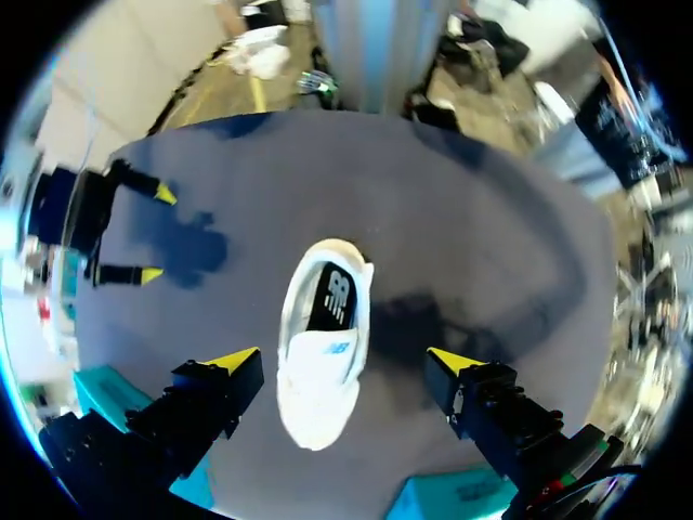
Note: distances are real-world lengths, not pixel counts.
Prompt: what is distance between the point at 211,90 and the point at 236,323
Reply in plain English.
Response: Somewhere around 219.6 cm.

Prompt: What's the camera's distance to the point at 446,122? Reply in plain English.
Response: I'd say 80.8 cm.

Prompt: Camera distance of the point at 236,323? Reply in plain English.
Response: Close to 31.9 cm.

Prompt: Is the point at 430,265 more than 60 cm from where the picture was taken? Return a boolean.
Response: false

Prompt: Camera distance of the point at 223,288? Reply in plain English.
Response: I'd say 32.6 cm.

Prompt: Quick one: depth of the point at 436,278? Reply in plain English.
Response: Close to 31.5 cm.

